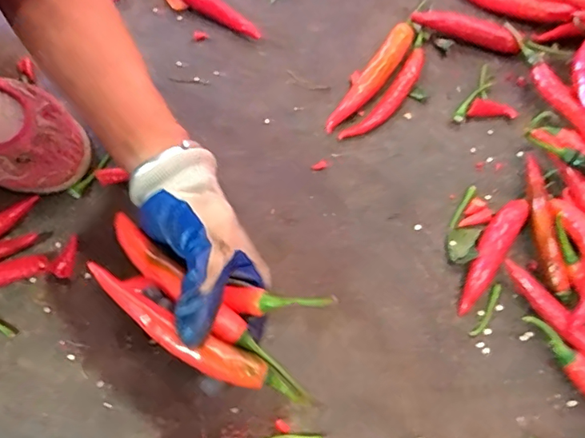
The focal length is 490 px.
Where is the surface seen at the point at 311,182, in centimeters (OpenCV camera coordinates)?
(1.7, -3.3, 44.2)

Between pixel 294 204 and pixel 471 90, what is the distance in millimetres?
210

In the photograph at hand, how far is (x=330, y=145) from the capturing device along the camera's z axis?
458 millimetres

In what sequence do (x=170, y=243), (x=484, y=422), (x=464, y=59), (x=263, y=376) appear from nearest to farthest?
(x=263, y=376), (x=170, y=243), (x=484, y=422), (x=464, y=59)

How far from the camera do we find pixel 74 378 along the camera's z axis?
375mm

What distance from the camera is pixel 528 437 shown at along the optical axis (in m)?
0.367

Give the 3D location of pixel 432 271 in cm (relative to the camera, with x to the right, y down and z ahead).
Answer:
(11.6, 4.4, 41.5)

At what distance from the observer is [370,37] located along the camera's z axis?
0.506 m

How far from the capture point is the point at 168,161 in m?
0.342

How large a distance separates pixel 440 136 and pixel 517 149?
0.067 m

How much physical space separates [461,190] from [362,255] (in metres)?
0.109

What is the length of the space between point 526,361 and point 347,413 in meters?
0.145

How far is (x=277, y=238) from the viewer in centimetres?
42.7

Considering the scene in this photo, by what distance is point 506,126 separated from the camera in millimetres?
460

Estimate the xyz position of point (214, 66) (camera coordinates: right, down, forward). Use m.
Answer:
(-0.078, -0.151, 0.485)

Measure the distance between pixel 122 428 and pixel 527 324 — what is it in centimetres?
32.2

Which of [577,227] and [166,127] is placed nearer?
[166,127]

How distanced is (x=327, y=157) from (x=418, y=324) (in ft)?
0.543

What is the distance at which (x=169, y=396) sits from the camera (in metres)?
0.372

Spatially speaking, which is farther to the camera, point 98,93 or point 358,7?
point 358,7

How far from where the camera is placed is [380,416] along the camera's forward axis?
1.221ft

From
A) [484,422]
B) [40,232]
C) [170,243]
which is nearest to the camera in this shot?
[170,243]

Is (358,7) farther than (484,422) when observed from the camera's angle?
Yes
